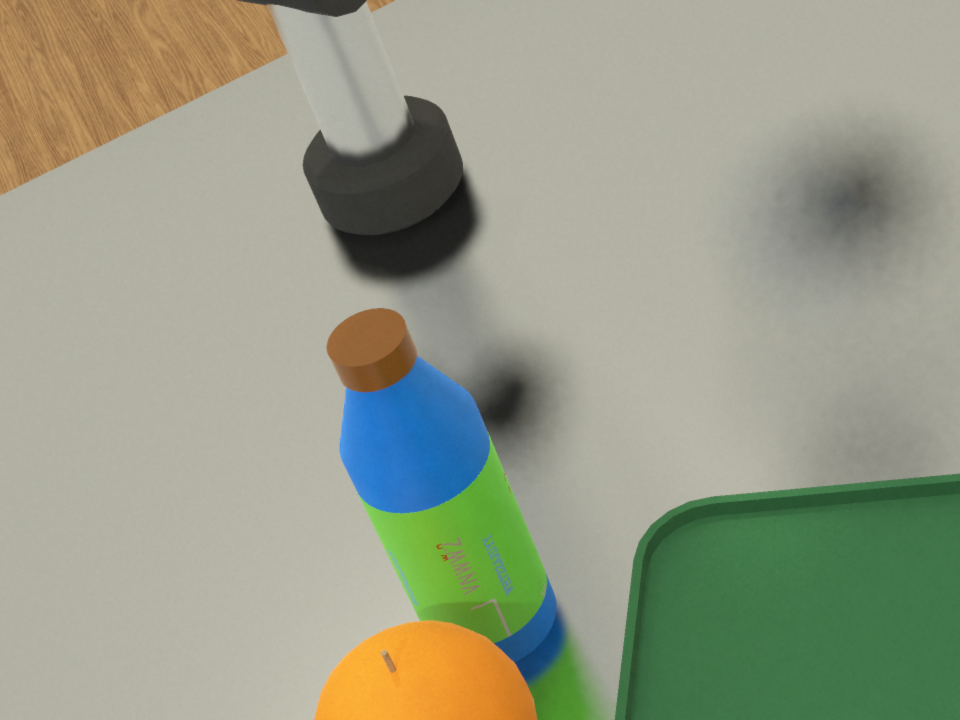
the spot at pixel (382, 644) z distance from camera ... 741mm
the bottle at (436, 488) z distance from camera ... 749mm
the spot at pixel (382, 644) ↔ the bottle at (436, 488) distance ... 60mm
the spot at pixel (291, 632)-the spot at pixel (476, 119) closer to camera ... the spot at pixel (291, 632)
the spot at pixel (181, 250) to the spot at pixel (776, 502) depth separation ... 263mm
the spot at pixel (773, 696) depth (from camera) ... 763mm
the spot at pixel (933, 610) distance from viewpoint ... 770mm
